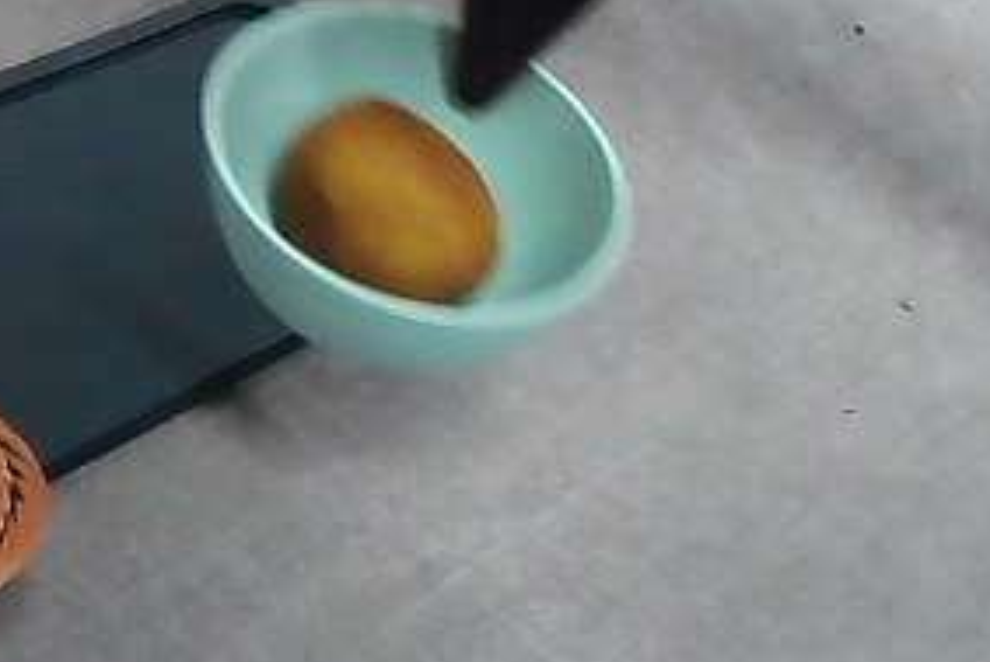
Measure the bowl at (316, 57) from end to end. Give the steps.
Actual size ≈ 13.3 cm
Edge pixels: (211, 185), (627, 185)
Apparent size = 627 - 211 = 416 px
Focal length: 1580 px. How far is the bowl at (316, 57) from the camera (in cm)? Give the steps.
Distance = focal length * actual size / apparent size = 1580 * 13.3 / 416 = 50.5 cm
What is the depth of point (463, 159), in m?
0.52
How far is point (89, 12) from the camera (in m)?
0.63
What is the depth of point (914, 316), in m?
0.64
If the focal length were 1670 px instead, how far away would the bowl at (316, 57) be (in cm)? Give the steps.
Distance = focal length * actual size / apparent size = 1670 * 13.3 / 416 = 53.4 cm
